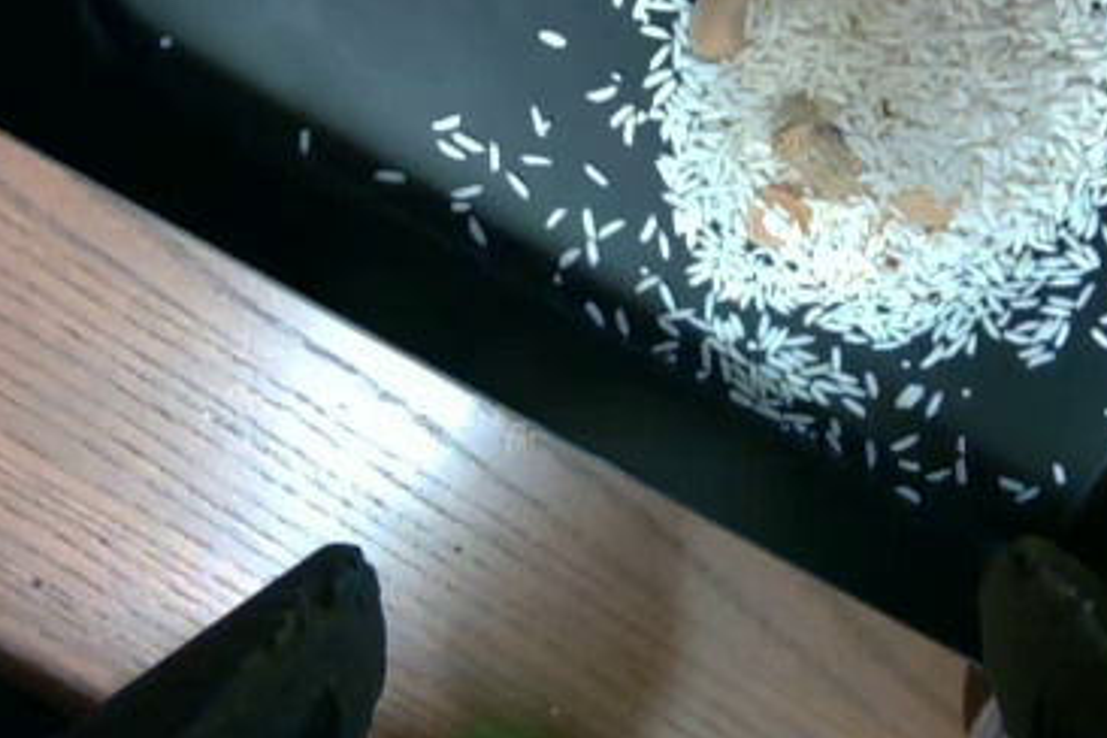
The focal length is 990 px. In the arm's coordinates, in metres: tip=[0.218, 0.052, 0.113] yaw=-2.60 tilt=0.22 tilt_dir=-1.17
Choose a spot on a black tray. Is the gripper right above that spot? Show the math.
Black tray: at (228, 58)
Where the gripper would land: (655, 270)
Error right in the picture ≈ -0.088 m
Error up in the picture ≈ 0.045 m
Picture right, in the arm's axes = (cos(yaw), sin(yaw)) = (cos(-2.60), sin(-2.60)) = (-0.857, -0.516)
Picture up, in the arm's axes = (-sin(yaw), cos(yaw)) = (0.516, -0.857)
Move = error right * picture right + error up * picture up = -0.088 * (-0.857, -0.516) + 0.045 * (0.516, -0.857) = (0.099, 0.007) m
Target = tip + move = (0.218, 0.052) + (0.099, 0.007) = (0.317, 0.059) m
Distance to move = sqrt(0.099^2 + 0.007^2) = 0.099 m
Lined up (within 0.02 m)? 0.099 >= 0.02, so no
